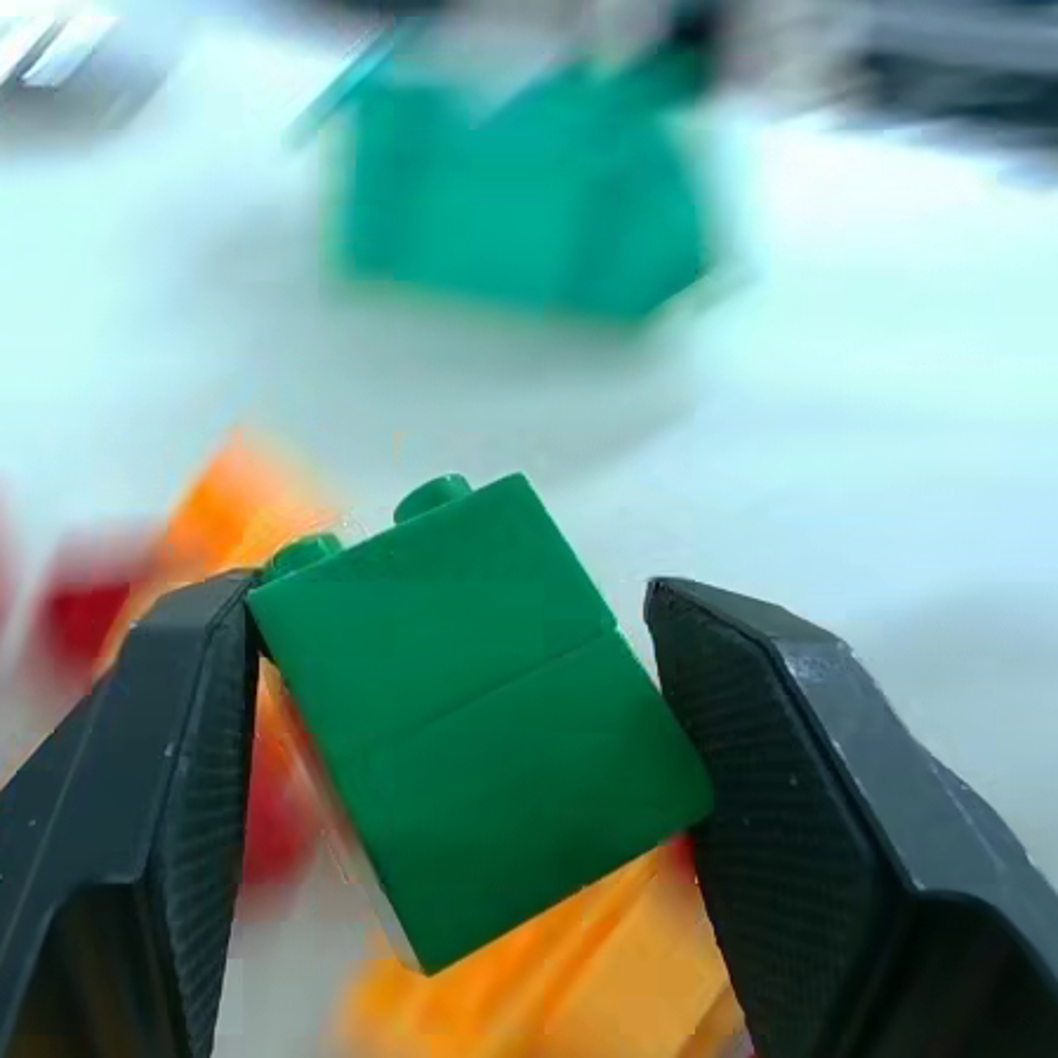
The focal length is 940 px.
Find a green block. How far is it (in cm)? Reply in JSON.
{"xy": [505, 755], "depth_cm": 8.7}
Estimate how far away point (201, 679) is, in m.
0.078
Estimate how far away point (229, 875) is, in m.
0.082
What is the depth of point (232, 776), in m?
0.086
